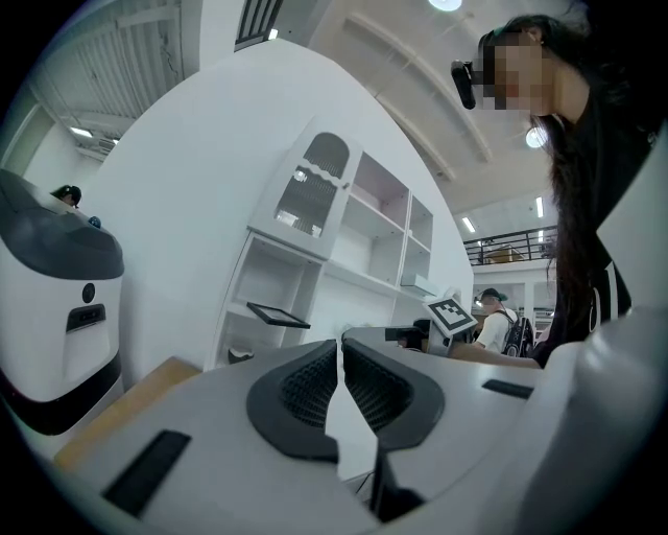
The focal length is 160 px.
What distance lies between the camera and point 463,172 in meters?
3.795

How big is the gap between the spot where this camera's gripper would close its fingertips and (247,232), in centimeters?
48.4

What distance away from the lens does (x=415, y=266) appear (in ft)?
3.326

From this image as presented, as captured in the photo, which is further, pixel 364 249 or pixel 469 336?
pixel 364 249

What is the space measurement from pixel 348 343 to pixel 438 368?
5.7cm

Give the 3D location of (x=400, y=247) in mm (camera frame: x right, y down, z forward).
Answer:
(357, -103, 823)

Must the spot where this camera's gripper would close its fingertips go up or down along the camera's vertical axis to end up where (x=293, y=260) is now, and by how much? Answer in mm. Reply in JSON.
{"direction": "up", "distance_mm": 76}

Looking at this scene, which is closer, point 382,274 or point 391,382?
point 391,382

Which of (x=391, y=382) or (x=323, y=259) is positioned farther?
(x=323, y=259)

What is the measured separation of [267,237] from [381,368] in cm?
51.1

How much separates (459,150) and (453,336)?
20.155ft

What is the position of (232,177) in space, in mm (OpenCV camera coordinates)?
(-523, -452, 656)

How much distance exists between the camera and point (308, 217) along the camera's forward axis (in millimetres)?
555

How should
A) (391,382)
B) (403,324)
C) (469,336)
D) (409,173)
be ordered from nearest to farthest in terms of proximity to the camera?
1. (391,382)
2. (469,336)
3. (403,324)
4. (409,173)

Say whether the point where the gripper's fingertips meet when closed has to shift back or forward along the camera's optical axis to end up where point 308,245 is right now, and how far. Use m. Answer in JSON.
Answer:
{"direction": "forward", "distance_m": 0.433}

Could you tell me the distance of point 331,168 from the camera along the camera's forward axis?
616 mm

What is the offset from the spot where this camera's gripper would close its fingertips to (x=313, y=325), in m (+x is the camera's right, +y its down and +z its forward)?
(-0.122, 0.263, 0.690)

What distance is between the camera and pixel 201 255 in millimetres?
583

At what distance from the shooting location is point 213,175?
2.002 ft

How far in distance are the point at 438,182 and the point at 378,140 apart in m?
4.705

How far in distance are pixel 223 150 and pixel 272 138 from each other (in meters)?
0.298

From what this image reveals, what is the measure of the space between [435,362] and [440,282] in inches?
70.18

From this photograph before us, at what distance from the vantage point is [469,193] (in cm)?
402.8

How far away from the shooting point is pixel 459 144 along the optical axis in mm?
3322

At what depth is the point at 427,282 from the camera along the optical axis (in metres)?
0.761

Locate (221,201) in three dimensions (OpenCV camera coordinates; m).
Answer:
(-0.546, -0.313, 0.633)

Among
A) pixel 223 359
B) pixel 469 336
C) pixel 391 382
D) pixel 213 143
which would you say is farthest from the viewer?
pixel 213 143
